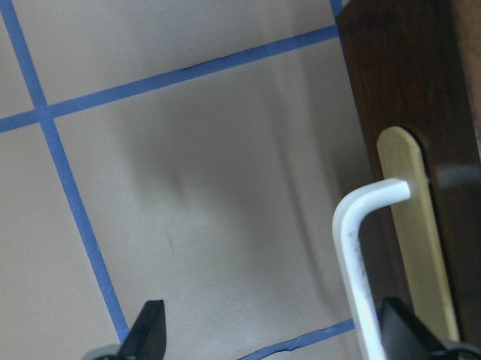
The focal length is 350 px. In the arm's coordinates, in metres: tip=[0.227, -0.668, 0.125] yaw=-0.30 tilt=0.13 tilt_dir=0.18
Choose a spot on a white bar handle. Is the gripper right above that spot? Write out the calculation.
White bar handle: pixel (370, 198)
Where the gripper would land: (241, 242)
Offset right in the image ≈ 0.047 m
Offset up in the image ≈ 0.049 m
Image right, in the arm's axes = (cos(yaw), sin(yaw)) = (cos(-0.30), sin(-0.30)) = (0.955, -0.296)
Image up, in the arm's axes = (-sin(yaw), cos(yaw)) = (0.296, 0.955)
Move = offset right * image right + offset up * image up = 0.047 * (0.955, -0.296) + 0.049 * (0.296, 0.955) = (0.059, 0.033) m
New position = tip + move = (0.227, -0.668) + (0.059, 0.033) = (0.286, -0.635) m
Length of the move = sqrt(0.059^2 + 0.033^2) = 0.068 m
Lined up (within 0.02 m)? 0.068 >= 0.02, so no
